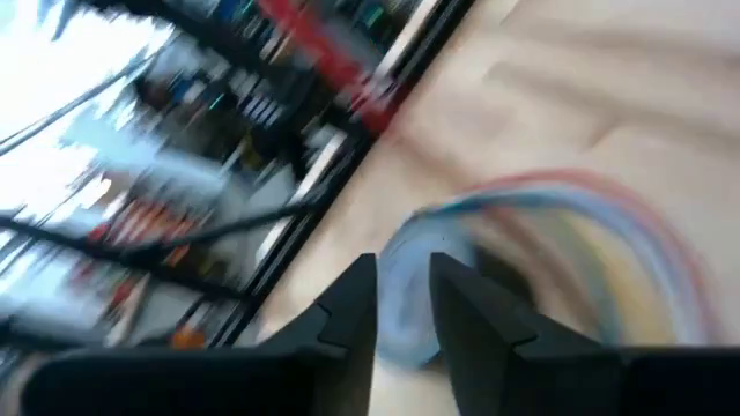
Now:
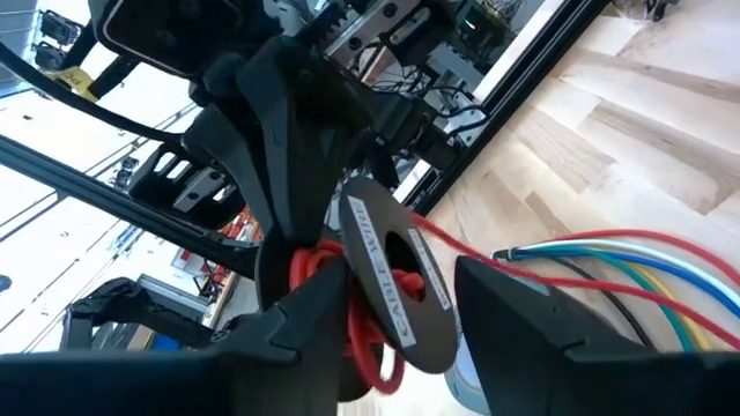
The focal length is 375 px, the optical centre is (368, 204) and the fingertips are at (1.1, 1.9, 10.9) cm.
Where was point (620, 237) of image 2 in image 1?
[529, 178]
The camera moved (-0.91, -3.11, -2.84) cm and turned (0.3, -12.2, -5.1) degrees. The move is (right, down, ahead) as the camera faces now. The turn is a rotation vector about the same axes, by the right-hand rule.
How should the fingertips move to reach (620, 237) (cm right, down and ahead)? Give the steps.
Same point in image 1: (529, 178)
Lens distortion: small
With the camera's turn undone = (529, 178) rotated by (-0.3, 12.2, 5.1) degrees = (637, 197)
Parallax in y = 197 - 237 = -40 px
Pixels from centre = 197 - 204 = -7 px
Depth = (focal length * move down - pixels from centre * move ahead) / parallax = (375 * (-3.11) - (-7) * (-2.84)) / (-40) = (-1166.25 - 19.88) / (-40) = -1186.13 / (-40) = 29.7 cm
Right of the camera ~ 20.2 cm
Down from the camera ~ 2.6 cm
Offset = (right, down, depth) - fingertips = (20.2, 2.6, 29.7) - (1.1, 1.9, 10.9) = (19.1, 0.7, 18.8) cm
Between the fingers? no
